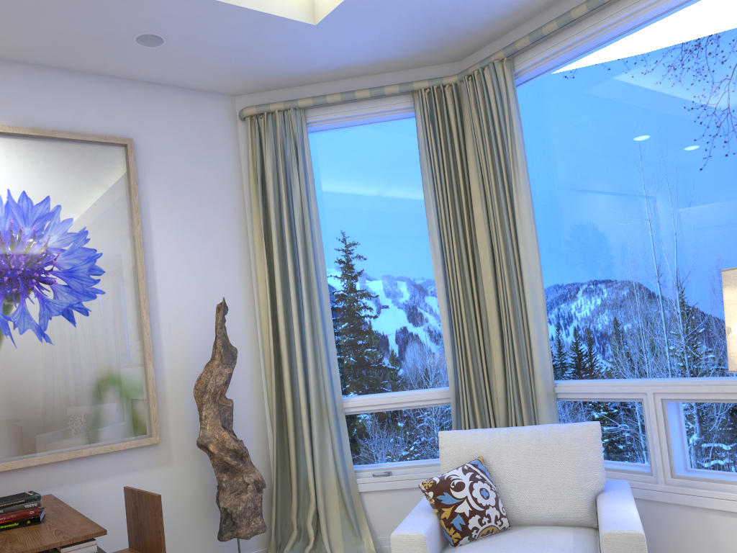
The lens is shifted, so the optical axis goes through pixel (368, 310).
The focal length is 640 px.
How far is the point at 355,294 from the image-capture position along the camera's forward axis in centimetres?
341

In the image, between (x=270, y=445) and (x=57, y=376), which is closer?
(x=57, y=376)

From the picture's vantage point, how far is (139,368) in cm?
300

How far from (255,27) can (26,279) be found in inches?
57.9

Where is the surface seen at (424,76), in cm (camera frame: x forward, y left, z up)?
(334, -29, 122)

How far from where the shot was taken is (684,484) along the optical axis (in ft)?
8.20

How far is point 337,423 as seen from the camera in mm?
3269

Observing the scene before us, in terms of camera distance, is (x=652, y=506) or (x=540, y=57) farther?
(x=540, y=57)

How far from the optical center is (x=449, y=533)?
2.25m

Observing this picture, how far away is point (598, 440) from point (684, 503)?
18.1 inches

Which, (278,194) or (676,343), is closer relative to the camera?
(676,343)

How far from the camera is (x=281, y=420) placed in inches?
132

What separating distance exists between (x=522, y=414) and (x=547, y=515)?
76 centimetres

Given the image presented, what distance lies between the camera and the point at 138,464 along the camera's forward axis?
2959 mm

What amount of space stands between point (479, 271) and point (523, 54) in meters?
1.04

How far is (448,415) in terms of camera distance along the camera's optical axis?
3271 mm

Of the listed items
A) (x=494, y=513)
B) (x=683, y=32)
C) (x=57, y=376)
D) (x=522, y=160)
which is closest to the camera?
(x=494, y=513)

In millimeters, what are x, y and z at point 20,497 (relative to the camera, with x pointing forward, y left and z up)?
(2209, 1206, -646)

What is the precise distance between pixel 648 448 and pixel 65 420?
8.14ft

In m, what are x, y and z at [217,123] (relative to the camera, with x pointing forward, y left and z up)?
(3.38, 0.80, 0.99)

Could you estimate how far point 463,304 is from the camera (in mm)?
3219

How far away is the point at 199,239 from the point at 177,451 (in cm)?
106

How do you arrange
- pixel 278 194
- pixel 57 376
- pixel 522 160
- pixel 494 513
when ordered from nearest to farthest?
pixel 494 513, pixel 57 376, pixel 522 160, pixel 278 194
